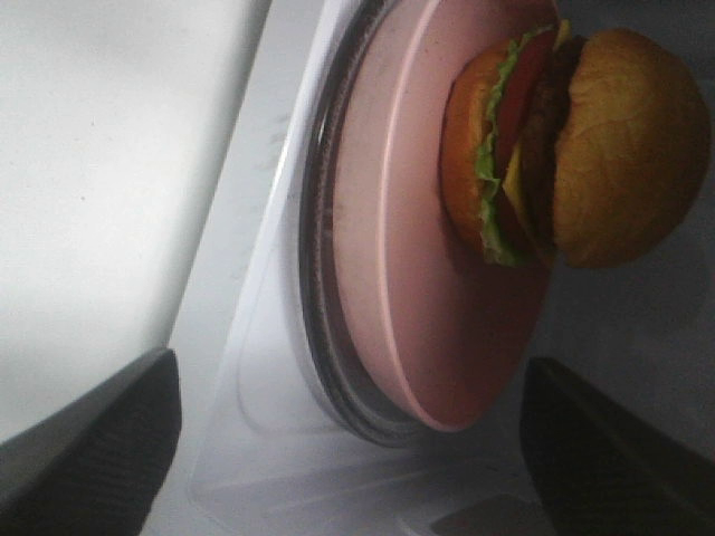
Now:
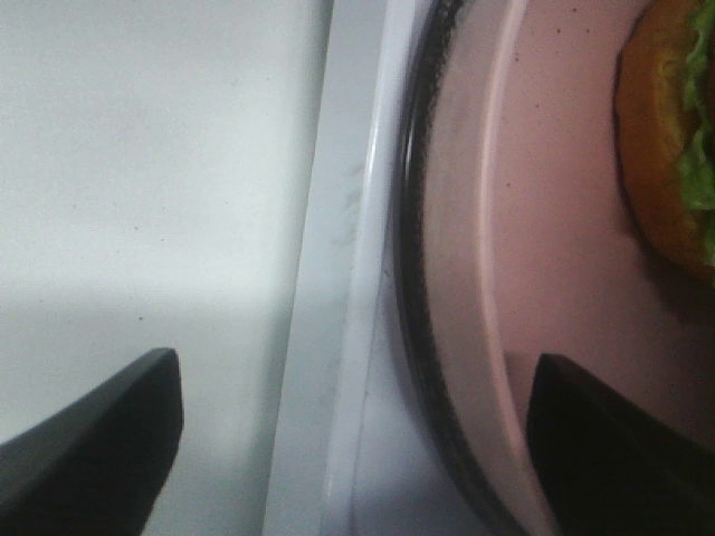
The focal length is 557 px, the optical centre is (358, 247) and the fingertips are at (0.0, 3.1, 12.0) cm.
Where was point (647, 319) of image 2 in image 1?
[437, 260]
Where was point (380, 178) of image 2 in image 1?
[299, 127]
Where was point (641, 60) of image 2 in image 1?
[466, 86]
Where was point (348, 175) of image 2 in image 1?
[275, 122]
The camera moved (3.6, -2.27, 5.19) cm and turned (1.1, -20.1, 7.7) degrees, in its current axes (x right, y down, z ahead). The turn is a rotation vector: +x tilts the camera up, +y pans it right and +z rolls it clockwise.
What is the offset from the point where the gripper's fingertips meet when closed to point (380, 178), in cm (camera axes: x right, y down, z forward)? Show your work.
Same point in image 1: (299, 127)
Lens distortion: small
Without the rotation = (299, 127) rotated by (-1.1, 20.1, -7.7) degrees = (481, 132)
Shift in x = 481 - 380 = 101 px
Pixels from centre = 481 - 358 = 123 px
Depth = (focal length * move right - pixels from centre * move ahead) / shift = (557 * 3.6 - 123 * 5.19) / 101 = (2005.2 - 638.37) / 101 = 1366.83 / 101 = 13.5 cm
Right of the camera = (x - centre x) * depth / focal length = (380 - 358) * 13.5 / 557 = 0.5 cm
Down from the camera = (y - centre y) * depth / focal length = (178 - 247) * 13.5 / 557 = -1.7 cm
From the fingertips = (right, down, depth) - fingertips = (0.5, -1.7, 13.5) - (0.0, 3.1, 12.0) = (0.5, -4.8, 1.5) cm
Is that point where the fingertips would close? no
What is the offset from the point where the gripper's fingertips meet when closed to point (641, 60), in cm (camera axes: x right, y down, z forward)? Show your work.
Same point in image 1: (466, 86)
Lens distortion: small, but the shift is too small to rely on once the turn is undone
Depth by eye ~ 16.0 cm
Right of the camera = (x - centre x) * depth / focal length = (641 - 358) * 16.0 / 557 = 8.1 cm
Down from the camera = (y - centre y) * depth / focal length = (60 - 247) * 16.0 / 557 = -5.4 cm
From the fingertips = (right, down, depth) - fingertips = (8.1, -5.4, 16.0) - (0.0, 3.1, 12.0) = (8.1, -8.5, 4.0) cm
Is that point where the fingertips would close? no
